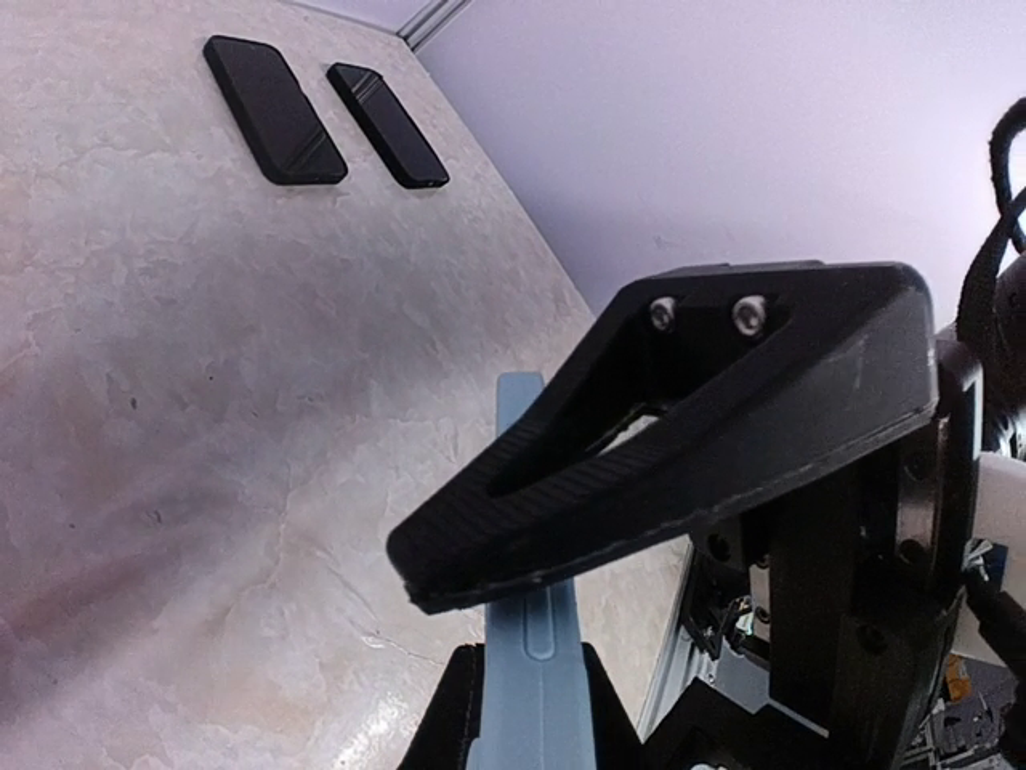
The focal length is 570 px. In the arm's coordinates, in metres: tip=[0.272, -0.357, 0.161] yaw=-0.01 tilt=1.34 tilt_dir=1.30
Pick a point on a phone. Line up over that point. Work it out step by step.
Phone: pixel (290, 143)
Going straight down, the gripper lands at: (220, 717)
Gap right in the image ~ -0.083 m, after correcting for the viewing angle (in raw pixels, the point is right of the landing spot)
Gap up in the image ~ 0.337 m
Image right, in the arm's axes = (cos(yaw), sin(yaw)) = (cos(-0.01), sin(-0.01)) = (1.000, -0.010)
Image up, in the arm's axes = (-sin(yaw), cos(yaw)) = (0.010, 1.000)
Move = gap right * image right + gap up * image up = -0.083 * (1.000, -0.010) + 0.337 * (0.010, 1.000) = (-0.080, 0.338) m
Goal = tip + move = (0.272, -0.357) + (-0.080, 0.338) = (0.192, -0.019) m
Distance to move = sqrt((-0.080)**2 + 0.338**2) = 0.347 m
Lined up before the move (within 0.02 m)? 0.347 >= 0.02, so no
